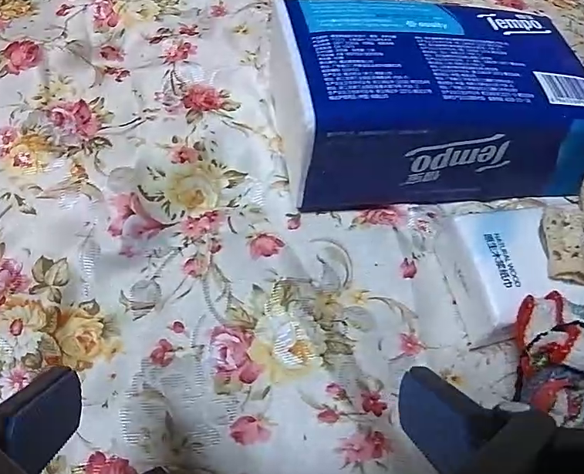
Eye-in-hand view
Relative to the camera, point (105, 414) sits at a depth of 20 cm.
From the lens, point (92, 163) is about 25 cm away.
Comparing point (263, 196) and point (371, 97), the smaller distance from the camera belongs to point (371, 97).
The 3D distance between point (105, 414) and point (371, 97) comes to 16 cm.
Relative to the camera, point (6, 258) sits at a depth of 22 cm.
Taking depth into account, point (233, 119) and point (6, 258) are 13 cm apart.
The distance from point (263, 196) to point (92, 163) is 8 cm.
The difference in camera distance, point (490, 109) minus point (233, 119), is -6 cm.
